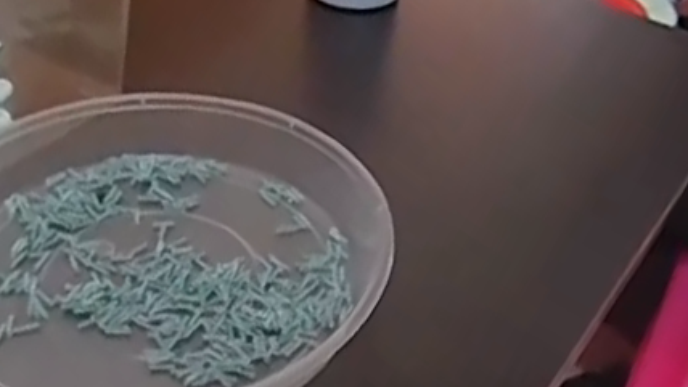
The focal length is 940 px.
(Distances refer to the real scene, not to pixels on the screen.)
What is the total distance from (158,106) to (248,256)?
114mm

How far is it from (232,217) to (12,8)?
1.032 ft

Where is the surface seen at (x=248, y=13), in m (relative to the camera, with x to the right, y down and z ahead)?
(-0.083, -0.157, 0.827)

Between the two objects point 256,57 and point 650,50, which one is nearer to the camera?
point 650,50

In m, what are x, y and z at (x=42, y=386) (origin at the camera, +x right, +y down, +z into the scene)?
(-0.135, 0.086, 0.417)

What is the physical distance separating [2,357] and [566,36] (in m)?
0.537

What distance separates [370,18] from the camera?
0.767 metres

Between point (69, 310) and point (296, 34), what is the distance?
0.442 m

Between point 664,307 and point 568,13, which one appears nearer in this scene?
point 568,13

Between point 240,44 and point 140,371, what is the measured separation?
18.39 inches

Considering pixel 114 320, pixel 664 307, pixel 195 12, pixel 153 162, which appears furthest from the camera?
pixel 664 307

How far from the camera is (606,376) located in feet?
4.453

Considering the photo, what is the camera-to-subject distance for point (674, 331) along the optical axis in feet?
4.091

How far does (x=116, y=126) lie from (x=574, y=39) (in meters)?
0.402

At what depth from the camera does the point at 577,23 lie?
778 mm

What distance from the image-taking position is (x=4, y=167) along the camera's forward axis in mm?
548

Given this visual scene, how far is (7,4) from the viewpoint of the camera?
731 mm

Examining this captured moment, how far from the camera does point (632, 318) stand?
1.256 meters

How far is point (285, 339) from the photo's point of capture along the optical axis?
44.5 centimetres

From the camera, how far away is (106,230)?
0.501 m

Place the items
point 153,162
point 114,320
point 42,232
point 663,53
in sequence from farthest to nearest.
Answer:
point 663,53 → point 153,162 → point 42,232 → point 114,320

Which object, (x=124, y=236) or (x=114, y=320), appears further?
(x=124, y=236)

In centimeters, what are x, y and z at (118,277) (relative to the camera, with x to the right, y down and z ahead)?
(-11.4, 4.2, 47.3)
